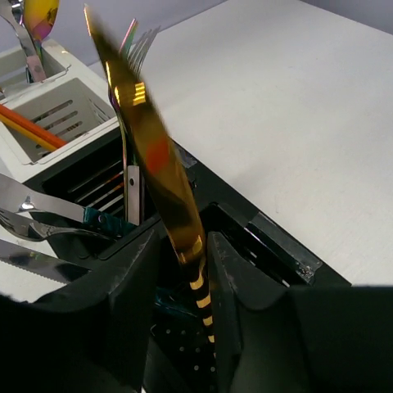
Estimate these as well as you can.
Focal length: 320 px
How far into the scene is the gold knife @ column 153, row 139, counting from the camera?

13 centimetres

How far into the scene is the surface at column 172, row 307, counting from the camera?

18 centimetres

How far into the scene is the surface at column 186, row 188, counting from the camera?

14 centimetres

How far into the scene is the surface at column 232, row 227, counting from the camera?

19 centimetres

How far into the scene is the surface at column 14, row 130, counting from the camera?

26 centimetres

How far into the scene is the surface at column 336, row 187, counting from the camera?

35 centimetres

